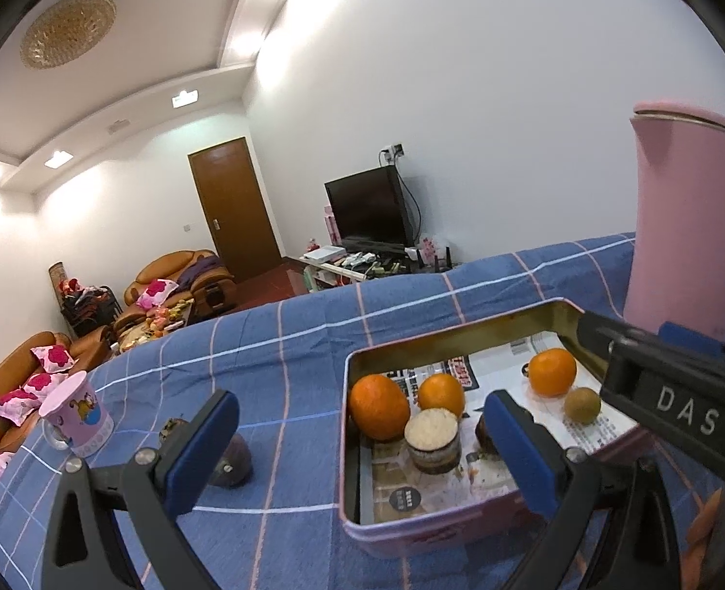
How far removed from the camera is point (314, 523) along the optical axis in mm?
143

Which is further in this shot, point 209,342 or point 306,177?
point 306,177

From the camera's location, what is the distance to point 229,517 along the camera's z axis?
15.0 centimetres

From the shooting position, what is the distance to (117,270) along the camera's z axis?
307.8 centimetres

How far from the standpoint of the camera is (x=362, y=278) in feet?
5.235

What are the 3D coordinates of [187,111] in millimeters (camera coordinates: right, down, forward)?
(-2538, -2716, 3183)

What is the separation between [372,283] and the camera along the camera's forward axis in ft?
1.045

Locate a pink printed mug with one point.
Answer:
(78,413)

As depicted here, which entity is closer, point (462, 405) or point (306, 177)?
point (462, 405)

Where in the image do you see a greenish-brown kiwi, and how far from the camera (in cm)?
(582, 404), 14.6 cm

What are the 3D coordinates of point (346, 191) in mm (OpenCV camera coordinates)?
(-102, -670, 1839)

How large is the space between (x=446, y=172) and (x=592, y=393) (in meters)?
1.357

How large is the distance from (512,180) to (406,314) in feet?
3.437

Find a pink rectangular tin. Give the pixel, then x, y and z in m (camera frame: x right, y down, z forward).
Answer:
[352,462], at (-0.006, 0.095, 0.152)

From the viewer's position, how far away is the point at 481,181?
1.157m

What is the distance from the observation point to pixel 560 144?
2.536 feet

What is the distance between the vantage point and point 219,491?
174mm

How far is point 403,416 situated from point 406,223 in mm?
1425

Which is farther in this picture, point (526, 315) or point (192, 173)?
point (192, 173)

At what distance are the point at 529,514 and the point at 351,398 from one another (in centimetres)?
13.5
